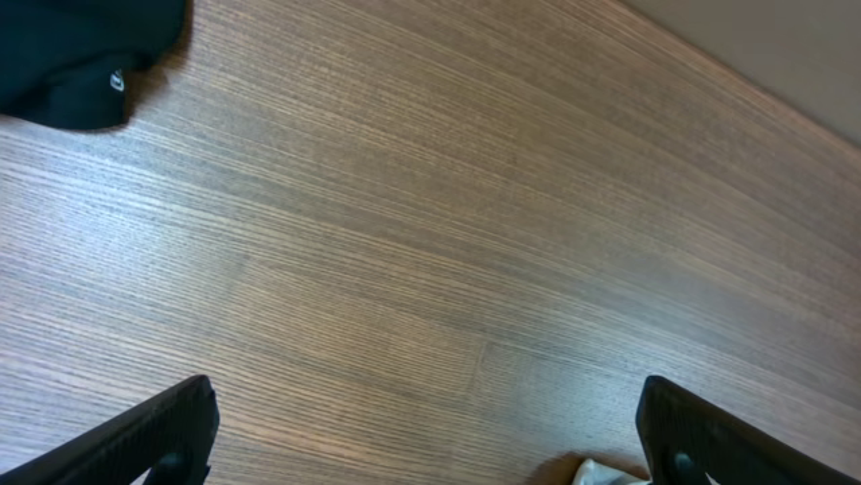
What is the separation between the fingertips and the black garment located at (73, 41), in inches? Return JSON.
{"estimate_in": 10.2}

